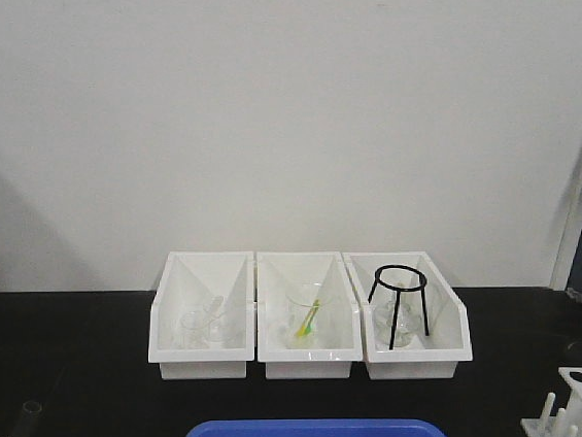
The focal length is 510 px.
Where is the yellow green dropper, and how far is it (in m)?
(305, 330), 0.859 m
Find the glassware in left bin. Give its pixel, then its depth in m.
(197, 329), 0.884 m
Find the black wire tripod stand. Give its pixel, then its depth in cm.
(378, 282), 92.7 cm
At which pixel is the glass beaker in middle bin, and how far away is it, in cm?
(304, 305), 93.8 cm
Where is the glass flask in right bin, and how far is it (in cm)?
(408, 334), 86.4 cm
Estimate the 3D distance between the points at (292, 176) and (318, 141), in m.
0.080
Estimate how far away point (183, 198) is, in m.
0.939
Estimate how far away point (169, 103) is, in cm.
87.2
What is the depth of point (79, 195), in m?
0.938
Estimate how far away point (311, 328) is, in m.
0.868
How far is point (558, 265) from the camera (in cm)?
100.0
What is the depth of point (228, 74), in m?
0.855
